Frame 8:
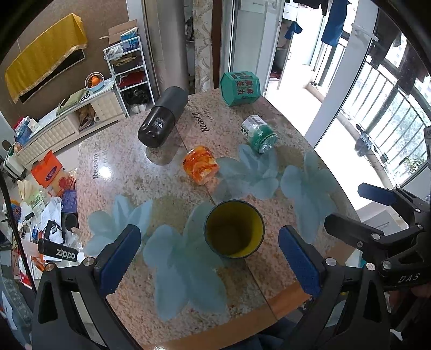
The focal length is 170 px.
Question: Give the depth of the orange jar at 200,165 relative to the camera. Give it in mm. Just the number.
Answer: 302

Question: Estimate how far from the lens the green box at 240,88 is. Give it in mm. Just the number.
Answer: 403

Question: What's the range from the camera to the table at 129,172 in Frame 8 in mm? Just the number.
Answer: 360

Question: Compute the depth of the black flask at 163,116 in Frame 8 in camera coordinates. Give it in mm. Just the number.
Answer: 358

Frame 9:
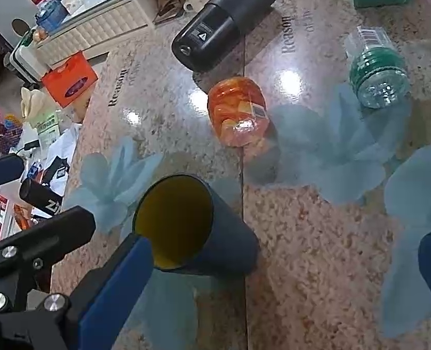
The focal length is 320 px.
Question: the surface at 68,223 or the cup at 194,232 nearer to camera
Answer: surface at 68,223

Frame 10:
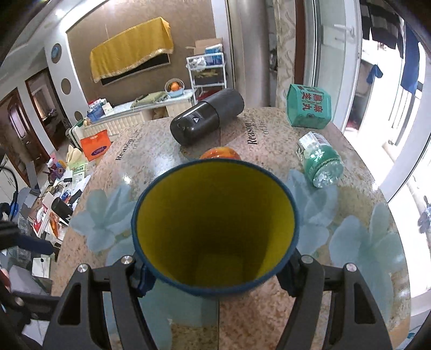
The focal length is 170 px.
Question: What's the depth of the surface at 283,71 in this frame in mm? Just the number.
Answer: 1043

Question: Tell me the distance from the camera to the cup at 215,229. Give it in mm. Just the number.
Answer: 136

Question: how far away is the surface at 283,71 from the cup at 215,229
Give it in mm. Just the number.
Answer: 1425

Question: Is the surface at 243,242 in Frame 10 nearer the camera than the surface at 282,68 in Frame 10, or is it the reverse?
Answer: surface at 243,242 in Frame 10

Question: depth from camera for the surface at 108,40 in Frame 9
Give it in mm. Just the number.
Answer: 2038

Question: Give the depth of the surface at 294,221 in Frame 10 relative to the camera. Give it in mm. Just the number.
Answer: 69

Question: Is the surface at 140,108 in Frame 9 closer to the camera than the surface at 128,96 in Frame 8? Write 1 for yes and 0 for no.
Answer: 1

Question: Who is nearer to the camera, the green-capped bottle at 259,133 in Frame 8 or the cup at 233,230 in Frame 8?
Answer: cup

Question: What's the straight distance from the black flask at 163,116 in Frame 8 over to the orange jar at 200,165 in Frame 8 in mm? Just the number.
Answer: 163

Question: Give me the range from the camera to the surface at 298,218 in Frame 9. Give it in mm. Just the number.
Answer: 304

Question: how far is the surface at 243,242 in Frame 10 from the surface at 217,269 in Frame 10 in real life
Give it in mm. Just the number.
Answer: 51

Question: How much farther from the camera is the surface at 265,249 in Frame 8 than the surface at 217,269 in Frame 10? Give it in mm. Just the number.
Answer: 123

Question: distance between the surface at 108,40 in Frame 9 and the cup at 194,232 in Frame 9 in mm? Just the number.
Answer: 2152

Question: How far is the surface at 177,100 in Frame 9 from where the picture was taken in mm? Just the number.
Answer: 458

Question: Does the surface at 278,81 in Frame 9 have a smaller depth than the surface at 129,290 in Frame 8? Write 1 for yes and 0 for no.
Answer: 0

